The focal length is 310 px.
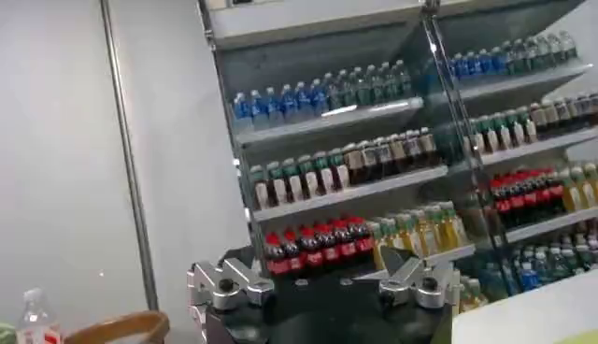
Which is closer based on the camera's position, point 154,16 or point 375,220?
point 375,220

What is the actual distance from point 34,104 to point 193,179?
3.423 feet

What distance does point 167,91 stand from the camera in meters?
1.897

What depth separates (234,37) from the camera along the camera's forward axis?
1206mm

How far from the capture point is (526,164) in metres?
1.832

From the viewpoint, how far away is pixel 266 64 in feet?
4.600

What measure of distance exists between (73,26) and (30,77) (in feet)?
1.323

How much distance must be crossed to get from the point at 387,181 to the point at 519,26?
3.878 ft

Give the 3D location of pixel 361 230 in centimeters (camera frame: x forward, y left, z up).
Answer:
(131.3, -26.0, -23.2)

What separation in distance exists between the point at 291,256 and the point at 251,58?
0.861m

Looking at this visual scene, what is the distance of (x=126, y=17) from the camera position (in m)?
1.954

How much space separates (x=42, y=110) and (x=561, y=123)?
2861mm

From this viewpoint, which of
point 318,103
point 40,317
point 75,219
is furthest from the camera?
point 75,219

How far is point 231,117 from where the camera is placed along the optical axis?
1.242 metres

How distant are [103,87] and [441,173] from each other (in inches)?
77.95

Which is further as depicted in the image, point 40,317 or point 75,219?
point 75,219

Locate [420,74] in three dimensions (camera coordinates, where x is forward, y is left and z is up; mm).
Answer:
(1434, -565, 474)

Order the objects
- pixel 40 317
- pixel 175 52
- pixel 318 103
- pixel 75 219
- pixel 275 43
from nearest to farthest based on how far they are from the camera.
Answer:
pixel 40 317 → pixel 275 43 → pixel 318 103 → pixel 75 219 → pixel 175 52

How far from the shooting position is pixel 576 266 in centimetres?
137.5

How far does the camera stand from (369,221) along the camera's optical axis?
1416 millimetres

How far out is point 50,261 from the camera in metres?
1.679

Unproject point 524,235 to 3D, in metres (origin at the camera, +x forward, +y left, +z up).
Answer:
(1.354, -0.996, -0.262)
